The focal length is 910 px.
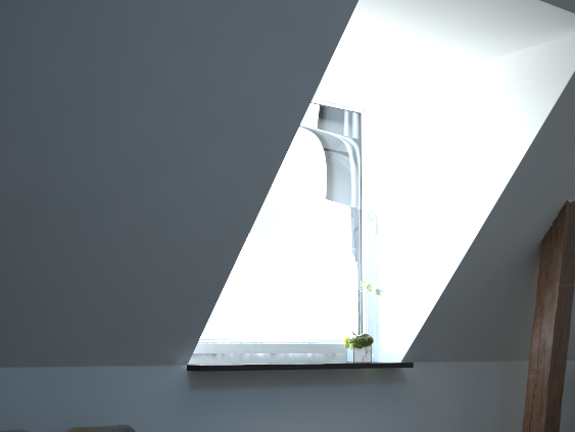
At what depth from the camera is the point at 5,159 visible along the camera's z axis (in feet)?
10.7

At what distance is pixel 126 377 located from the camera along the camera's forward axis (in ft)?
13.6

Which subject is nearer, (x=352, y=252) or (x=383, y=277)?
(x=383, y=277)

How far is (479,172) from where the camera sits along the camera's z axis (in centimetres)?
489

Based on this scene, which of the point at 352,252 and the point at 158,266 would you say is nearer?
the point at 158,266

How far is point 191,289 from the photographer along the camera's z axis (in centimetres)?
408

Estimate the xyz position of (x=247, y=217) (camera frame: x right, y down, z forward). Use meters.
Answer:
(-0.17, 0.01, 3.99)

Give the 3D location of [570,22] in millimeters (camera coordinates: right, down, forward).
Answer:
(1360, -927, 4351)

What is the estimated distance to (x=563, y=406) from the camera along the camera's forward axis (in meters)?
6.12

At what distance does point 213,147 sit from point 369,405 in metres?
2.06

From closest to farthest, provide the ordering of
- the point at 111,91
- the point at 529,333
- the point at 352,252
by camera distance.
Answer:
the point at 111,91, the point at 529,333, the point at 352,252

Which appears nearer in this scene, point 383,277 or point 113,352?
point 113,352

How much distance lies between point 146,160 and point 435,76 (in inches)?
88.5

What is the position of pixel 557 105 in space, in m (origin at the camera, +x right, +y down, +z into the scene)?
(1.36, -0.56, 4.56)

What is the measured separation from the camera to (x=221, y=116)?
11.8 feet

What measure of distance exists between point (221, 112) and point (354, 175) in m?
7.60

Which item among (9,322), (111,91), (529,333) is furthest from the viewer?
(529,333)

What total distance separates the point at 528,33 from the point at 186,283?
6.86ft

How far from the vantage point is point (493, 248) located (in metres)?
5.02

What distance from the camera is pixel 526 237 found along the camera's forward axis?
16.7 feet

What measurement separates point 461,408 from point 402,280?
913 mm

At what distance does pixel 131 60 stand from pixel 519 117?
7.48 feet

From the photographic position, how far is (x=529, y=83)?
4682 millimetres
